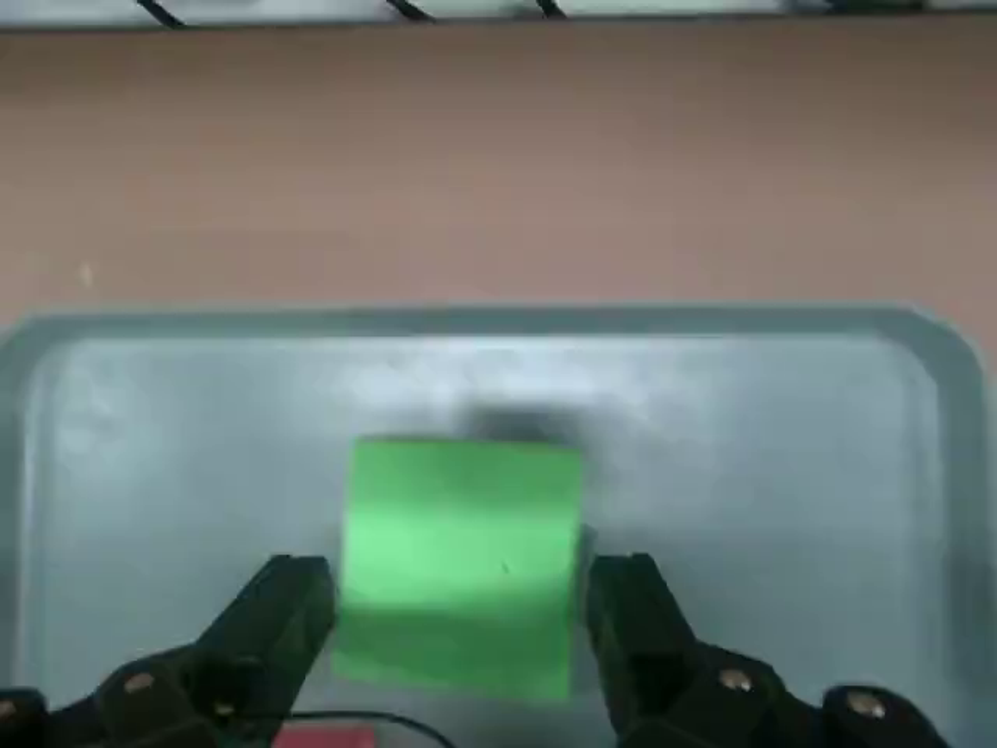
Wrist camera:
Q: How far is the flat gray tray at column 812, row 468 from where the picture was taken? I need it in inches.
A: Roughly 8.3 in.
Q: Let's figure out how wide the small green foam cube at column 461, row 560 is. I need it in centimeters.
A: Probably around 5.8 cm.
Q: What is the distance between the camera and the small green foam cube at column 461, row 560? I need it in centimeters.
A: 14.8 cm, roughly.
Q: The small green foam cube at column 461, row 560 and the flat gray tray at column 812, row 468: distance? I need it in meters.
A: Around 0.134 m.
